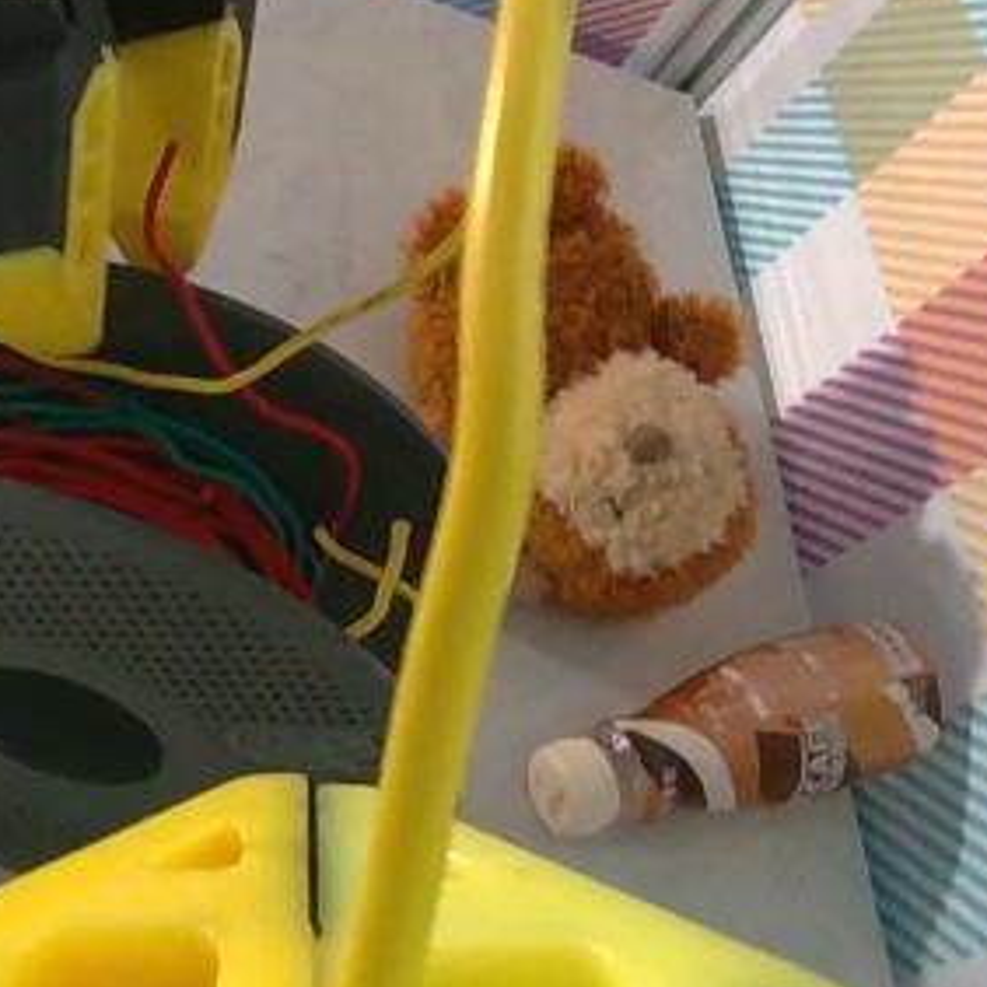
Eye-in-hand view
Prompt: How wide is the small brown bottle, for grasping purposes? Answer in a sentence.
Response: My estimate is 51 millimeters.

Prompt: distance camera the black perforated spool seen at column 12, row 666
Answer in a sentence.
Response: Its depth is about 296 millimeters.

Prompt: From the camera, how far is the plush toy? Answer in a sentence.
Response: The plush toy sits about 499 millimeters away.

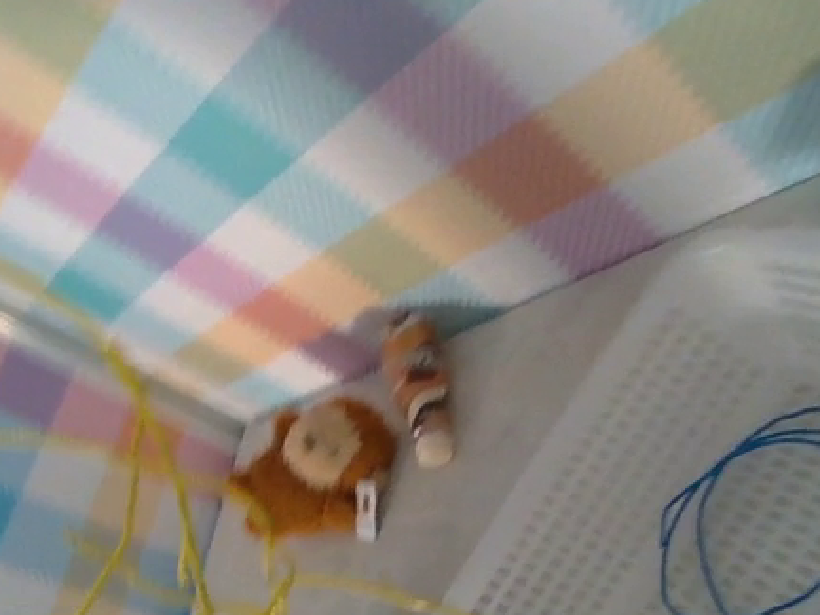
Prompt: How wide is the small bottle, for grasping purposes? Answer in a sentence.
Response: My estimate is 55 millimeters.

Prompt: distance camera the basket
Answer in a sentence.
Response: Its depth is about 447 millimeters.

Prompt: From the camera, how far is the brown teddy bear? Answer in a sentence.
Response: The brown teddy bear sits about 731 millimeters away.

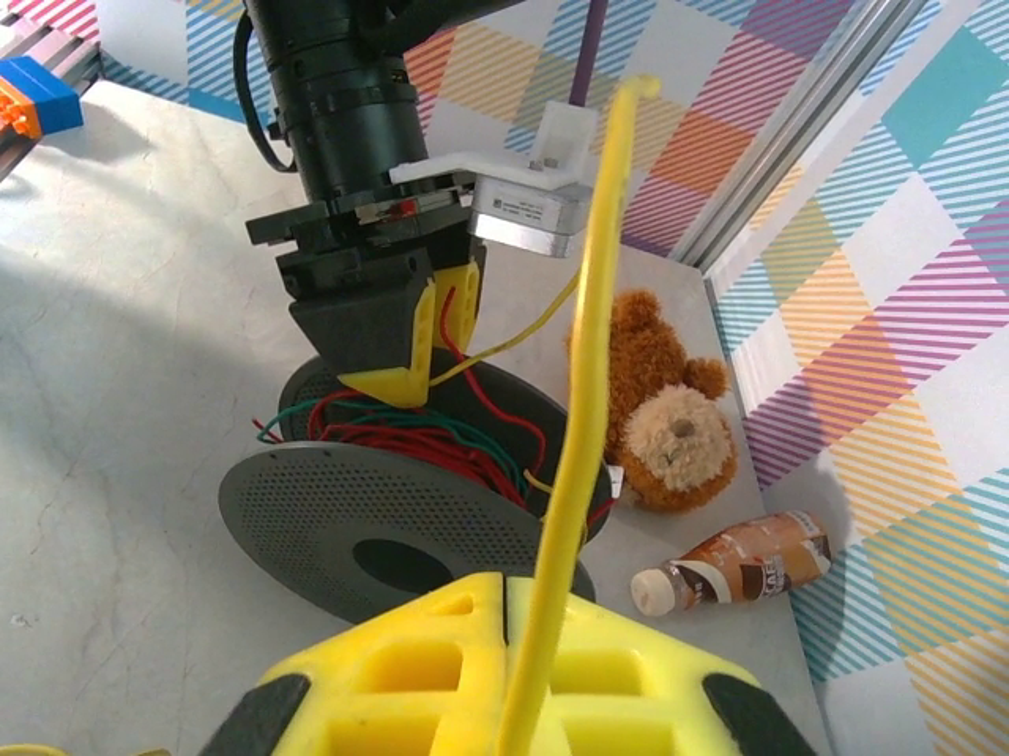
Prompt: distance camera the small brown bottle
Answer in a sentence.
Response: Its depth is about 466 millimeters.

Prompt: From the camera, how far is the plush toy? Answer in a sentence.
Response: The plush toy sits about 473 millimeters away.

